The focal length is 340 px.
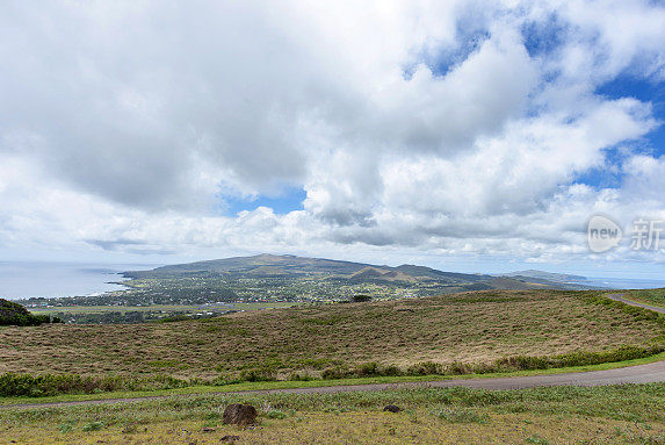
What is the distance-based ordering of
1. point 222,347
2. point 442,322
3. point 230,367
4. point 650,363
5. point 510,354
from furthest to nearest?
1. point 442,322
2. point 222,347
3. point 230,367
4. point 510,354
5. point 650,363

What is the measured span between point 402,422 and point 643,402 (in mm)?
13249

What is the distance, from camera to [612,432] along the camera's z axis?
39.2ft

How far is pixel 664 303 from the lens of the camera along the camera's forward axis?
188 ft

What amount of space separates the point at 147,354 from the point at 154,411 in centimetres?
3349

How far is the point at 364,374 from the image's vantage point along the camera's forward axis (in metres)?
28.0

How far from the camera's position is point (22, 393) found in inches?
1003

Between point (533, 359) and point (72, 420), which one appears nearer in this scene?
point (72, 420)

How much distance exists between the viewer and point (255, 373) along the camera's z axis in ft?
96.1

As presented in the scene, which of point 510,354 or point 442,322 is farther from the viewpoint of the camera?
point 442,322

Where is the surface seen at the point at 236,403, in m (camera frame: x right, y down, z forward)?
(-4.05, 8.14, 15.56)

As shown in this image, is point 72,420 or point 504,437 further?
point 72,420

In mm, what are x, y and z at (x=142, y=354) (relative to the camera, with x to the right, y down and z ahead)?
(-23475, 17256, 46865)

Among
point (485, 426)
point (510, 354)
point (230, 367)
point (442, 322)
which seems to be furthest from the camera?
point (442, 322)

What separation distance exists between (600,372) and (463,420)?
17.3 metres

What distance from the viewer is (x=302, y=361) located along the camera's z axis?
37917mm

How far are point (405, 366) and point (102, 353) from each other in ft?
129

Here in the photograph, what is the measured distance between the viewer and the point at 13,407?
71.3 ft

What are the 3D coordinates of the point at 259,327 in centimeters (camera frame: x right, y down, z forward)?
(-1350, 2122, 6947)

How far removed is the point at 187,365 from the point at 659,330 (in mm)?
54958

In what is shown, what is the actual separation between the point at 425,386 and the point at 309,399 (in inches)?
315

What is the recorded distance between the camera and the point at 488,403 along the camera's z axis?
17357 millimetres

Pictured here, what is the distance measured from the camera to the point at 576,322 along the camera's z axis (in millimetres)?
45582
